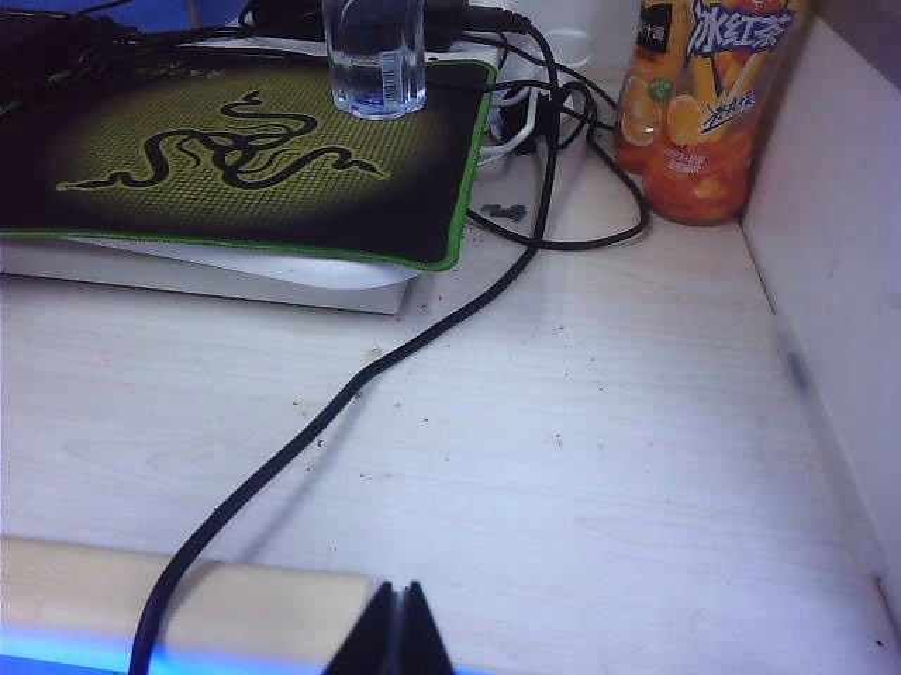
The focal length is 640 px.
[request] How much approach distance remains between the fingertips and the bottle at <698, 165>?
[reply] About 0.334 m
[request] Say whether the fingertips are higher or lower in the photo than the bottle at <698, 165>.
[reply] Lower
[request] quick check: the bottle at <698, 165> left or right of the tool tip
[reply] Right
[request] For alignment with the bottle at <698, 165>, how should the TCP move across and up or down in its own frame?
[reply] Right 0.150 m, down 0.036 m
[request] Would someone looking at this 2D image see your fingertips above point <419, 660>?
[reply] Yes
